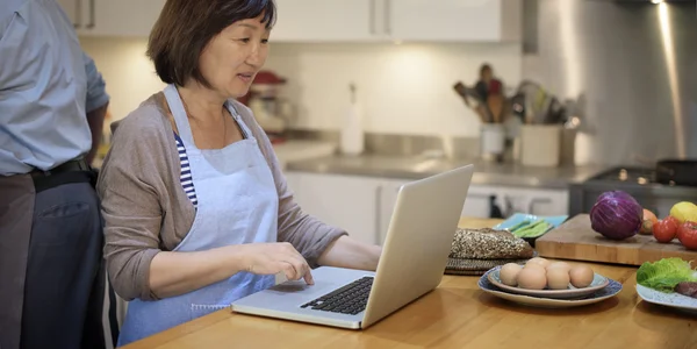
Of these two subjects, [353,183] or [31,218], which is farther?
[353,183]

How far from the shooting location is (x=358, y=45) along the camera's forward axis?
455 centimetres

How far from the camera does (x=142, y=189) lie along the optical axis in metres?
1.98

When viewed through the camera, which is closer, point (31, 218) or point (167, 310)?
point (167, 310)

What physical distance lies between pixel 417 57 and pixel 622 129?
0.97m

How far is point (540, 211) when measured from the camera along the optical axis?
12.3ft

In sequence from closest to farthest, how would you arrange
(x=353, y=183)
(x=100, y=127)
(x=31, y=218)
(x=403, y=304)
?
(x=403, y=304) → (x=31, y=218) → (x=100, y=127) → (x=353, y=183)

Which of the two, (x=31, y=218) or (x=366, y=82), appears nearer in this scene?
(x=31, y=218)

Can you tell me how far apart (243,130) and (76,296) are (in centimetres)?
65

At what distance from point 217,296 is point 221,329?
0.37 metres

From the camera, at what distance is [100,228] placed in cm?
252

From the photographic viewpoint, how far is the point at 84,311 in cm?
251

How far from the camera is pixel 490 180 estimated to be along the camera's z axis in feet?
12.5

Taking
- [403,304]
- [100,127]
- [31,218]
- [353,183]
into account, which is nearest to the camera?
[403,304]

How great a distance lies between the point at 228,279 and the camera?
210 cm

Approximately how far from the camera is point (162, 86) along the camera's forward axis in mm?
4699

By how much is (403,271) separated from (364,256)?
47 cm

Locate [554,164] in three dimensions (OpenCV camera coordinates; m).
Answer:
(0.88, -0.04, 4.14)

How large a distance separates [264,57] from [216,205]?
0.34 m

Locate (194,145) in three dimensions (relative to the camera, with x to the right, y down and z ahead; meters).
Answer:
(-0.33, -0.06, 2.09)

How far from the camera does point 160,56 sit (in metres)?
2.11

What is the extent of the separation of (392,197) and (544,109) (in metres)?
0.78

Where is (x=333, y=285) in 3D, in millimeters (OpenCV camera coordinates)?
(-30, 229, 1994)
